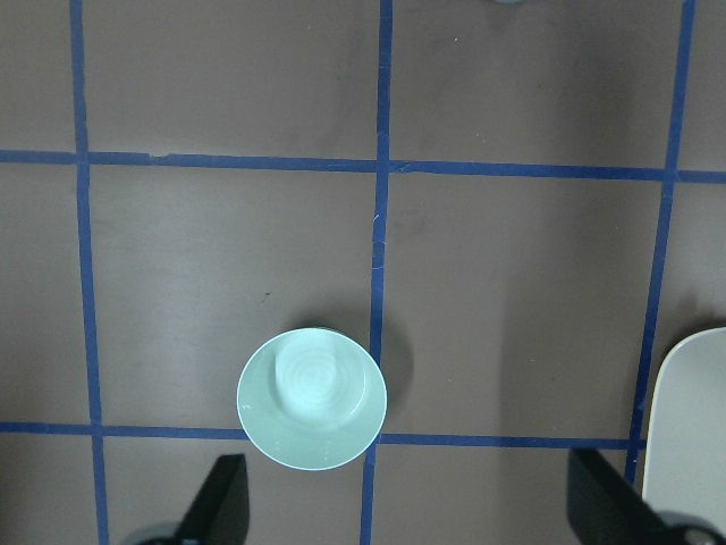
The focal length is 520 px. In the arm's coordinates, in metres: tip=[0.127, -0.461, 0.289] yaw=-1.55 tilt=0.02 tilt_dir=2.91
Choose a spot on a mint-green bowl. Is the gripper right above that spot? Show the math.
Mint-green bowl: pixel (311, 391)
Going straight down, the gripper lands at: (382, 304)
Gap right in the image ≈ -0.063 m
Gap up in the image ≈ -0.076 m
Image right, in the arm's axes = (cos(yaw), sin(yaw)) = (cos(-1.55), sin(-1.55)) = (0.021, -1.000)
Image up, in the arm's axes = (-sin(yaw), cos(yaw)) = (1.000, 0.021)
Move = gap right * image right + gap up * image up = -0.063 * (0.021, -1.000) + (-0.076) * (1.000, 0.021) = (-0.077, 0.061) m
Goal = tip + move = (0.127, -0.461) + (-0.077, 0.061) = (0.050, -0.400) m
Distance to move = sqrt((-0.077)^2 + 0.061^2) = 0.098 m
Lined up (within 0.02 m)? 0.098 >= 0.02, so no
